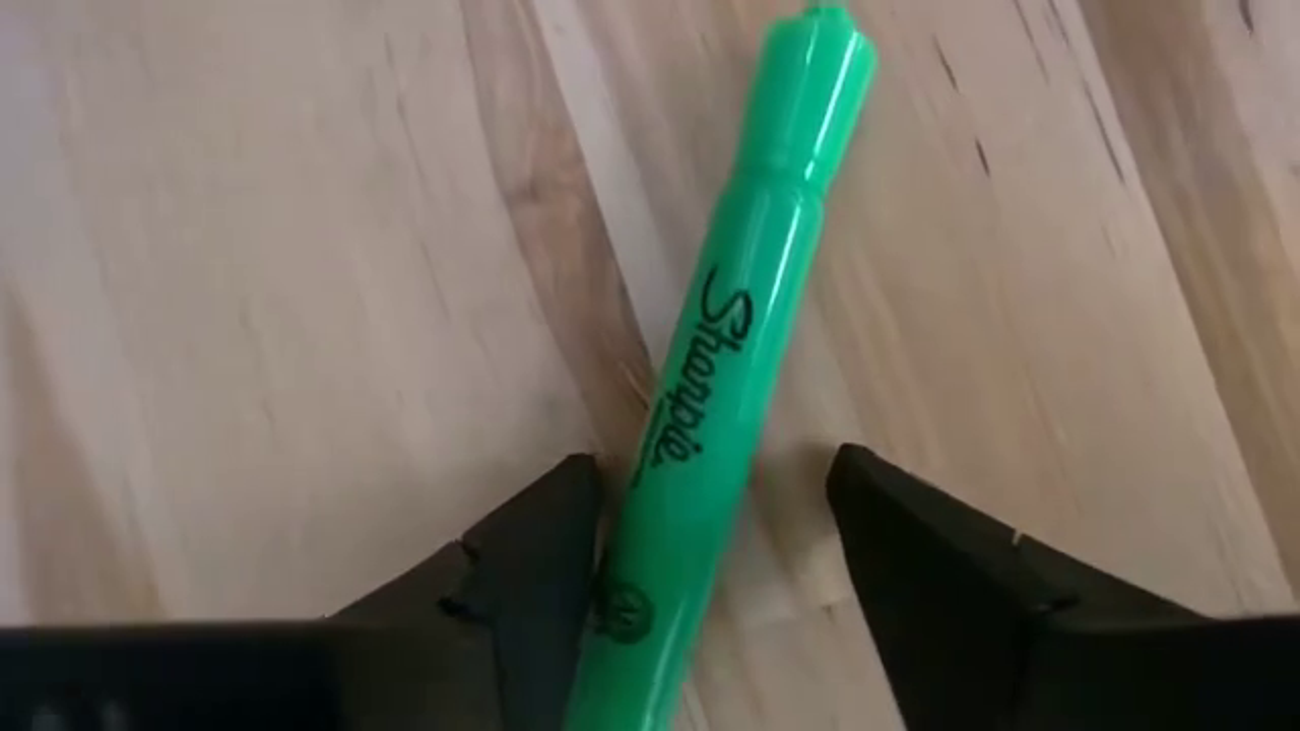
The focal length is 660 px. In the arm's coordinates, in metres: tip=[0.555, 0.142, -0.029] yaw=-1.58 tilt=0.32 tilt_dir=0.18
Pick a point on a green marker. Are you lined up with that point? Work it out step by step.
Green marker: at (671, 539)
Where the gripper would land: (715, 480)
Offset right in the image ≈ -0.007 m
Offset up in the image ≈ -0.004 m
Image right, in the arm's axes = (cos(yaw), sin(yaw)) = (cos(-1.58), sin(-1.58)) = (-0.009, -1.000)
Image up, in the arm's axes = (-sin(yaw), cos(yaw)) = (1.000, -0.009)
Move = offset right × image right + offset up × image up = -0.007 × (-0.009, -1.000) + (-0.004) × (1.000, -0.009) = (-0.004, 0.007) m
Goal = tip + move = (0.555, 0.142) + (-0.004, 0.007) = (0.551, 0.149) m
Distance to move = √((-0.004)² + 0.007²) = 0.008 m
Lined up (within 0.02 m)? 0.008 < 0.02, so yes
